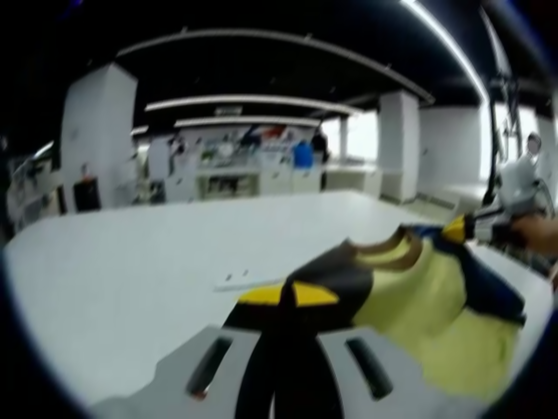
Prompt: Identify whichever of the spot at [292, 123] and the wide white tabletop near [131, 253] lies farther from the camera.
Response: the spot at [292, 123]

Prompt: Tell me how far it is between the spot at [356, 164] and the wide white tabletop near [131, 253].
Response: 4.13 m

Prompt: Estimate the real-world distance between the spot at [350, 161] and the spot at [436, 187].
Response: 2.26 m

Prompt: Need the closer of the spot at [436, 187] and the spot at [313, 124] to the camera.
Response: the spot at [436, 187]

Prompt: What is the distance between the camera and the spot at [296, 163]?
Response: 2.52 m

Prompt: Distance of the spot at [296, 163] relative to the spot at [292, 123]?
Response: 3.77 m

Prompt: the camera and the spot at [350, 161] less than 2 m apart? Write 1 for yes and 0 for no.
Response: 0

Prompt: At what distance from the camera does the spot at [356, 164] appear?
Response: 3.83 m

